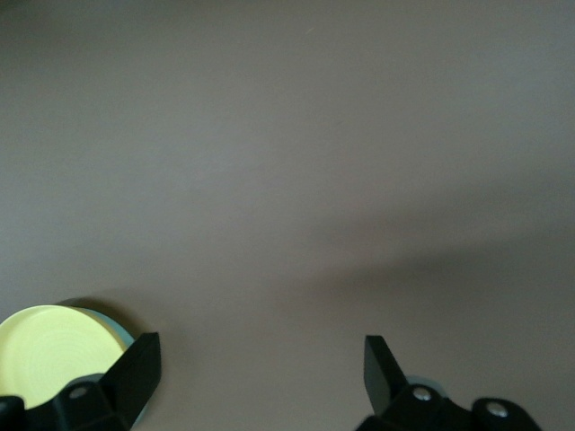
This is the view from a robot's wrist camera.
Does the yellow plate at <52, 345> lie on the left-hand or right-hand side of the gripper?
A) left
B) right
A) left
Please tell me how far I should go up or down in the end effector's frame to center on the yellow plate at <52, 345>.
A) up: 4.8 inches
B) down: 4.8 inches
B) down: 4.8 inches
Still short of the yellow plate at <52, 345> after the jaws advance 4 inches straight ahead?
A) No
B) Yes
B) Yes
